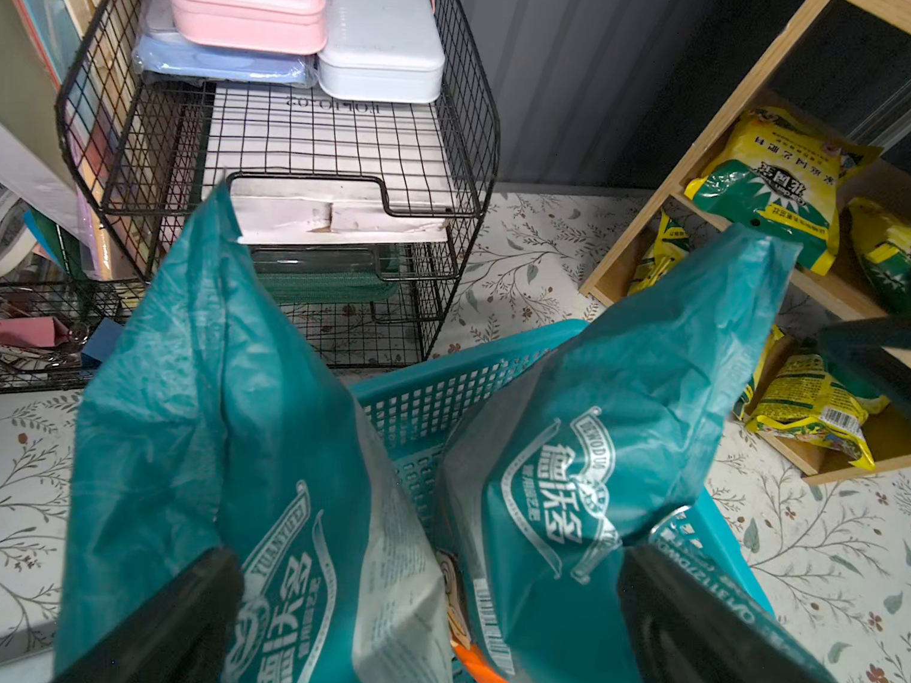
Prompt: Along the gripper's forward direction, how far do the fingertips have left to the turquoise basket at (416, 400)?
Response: Approximately 21.4 centimetres

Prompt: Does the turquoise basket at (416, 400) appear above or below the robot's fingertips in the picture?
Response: Above

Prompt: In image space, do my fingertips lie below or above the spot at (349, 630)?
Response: Above

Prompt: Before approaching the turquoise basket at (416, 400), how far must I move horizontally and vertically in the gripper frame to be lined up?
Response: Left by 0.8 centimetres, down by 10.6 centimetres

